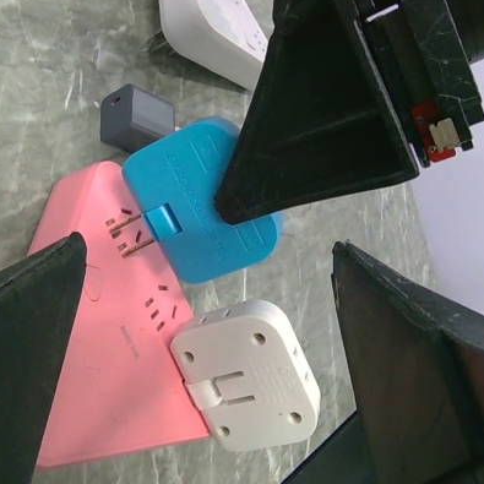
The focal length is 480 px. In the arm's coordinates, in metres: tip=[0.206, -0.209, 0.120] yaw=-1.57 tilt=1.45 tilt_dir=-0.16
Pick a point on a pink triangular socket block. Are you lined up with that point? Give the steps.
Pink triangular socket block: at (123, 401)
Where the gripper would land if lowered straight down: (16, 304)
Offset right in the picture ≈ 0.031 m
Offset up in the picture ≈ -0.039 m
Picture right, in the arm's axes = (cos(yaw), sin(yaw)) = (cos(-1.57), sin(-1.57)) = (0.001, -1.000)
Picture up, in the arm's axes = (-sin(yaw), cos(yaw)) = (1.000, 0.001)
Move = offset right · picture right + offset up · picture up = 0.031 · (0.001, -1.000) + (-0.039) · (1.000, 0.001) = (-0.039, -0.031) m
New position = tip + move = (0.206, -0.209) + (-0.039, -0.031) = (0.167, -0.240) m
Distance to move = √((-0.039)² + (-0.031)²) = 0.050 m
Lined up (within 0.02 m)? 0.050 ≥ 0.02, so no
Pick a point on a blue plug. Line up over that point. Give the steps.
Blue plug: at (174, 174)
Where the gripper would land if lowered straight down: (16, 304)
Offset right in the picture ≈ 0.016 m
Offset up in the picture ≈ 0.047 m
Picture right, in the arm's axes = (cos(yaw), sin(yaw)) = (cos(-1.57), sin(-1.57)) = (0.001, -1.000)
Picture up, in the arm's axes = (-sin(yaw), cos(yaw)) = (1.000, 0.001)
Move = offset right · picture right + offset up · picture up = 0.016 · (0.001, -1.000) + 0.047 · (1.000, 0.001) = (0.047, -0.016) m
New position = tip + move = (0.206, -0.209) + (0.047, -0.016) = (0.253, -0.225) m
Distance to move = √(0.047² + (-0.016)²) = 0.050 m
Lined up already (within 0.02 m)? 0.050 ≥ 0.02, so no
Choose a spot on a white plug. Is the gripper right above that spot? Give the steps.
White plug: at (250, 382)
Where the gripper would land if lowered straight down: (16, 304)
Offset right in the picture ≈ 0.079 m
Offset up in the picture ≈ -0.029 m
Picture right, in the arm's axes = (cos(yaw), sin(yaw)) = (cos(-1.57), sin(-1.57)) = (0.001, -1.000)
Picture up, in the arm's axes = (-sin(yaw), cos(yaw)) = (1.000, 0.001)
Move = offset right · picture right + offset up · picture up = 0.079 · (0.001, -1.000) + (-0.029) · (1.000, 0.001) = (-0.029, -0.079) m
New position = tip + move = (0.206, -0.209) + (-0.029, -0.079) = (0.177, -0.288) m
Distance to move = √((-0.029)² + (-0.079)²) = 0.084 m
Lined up (within 0.02 m)? 0.084 ≥ 0.02, so no
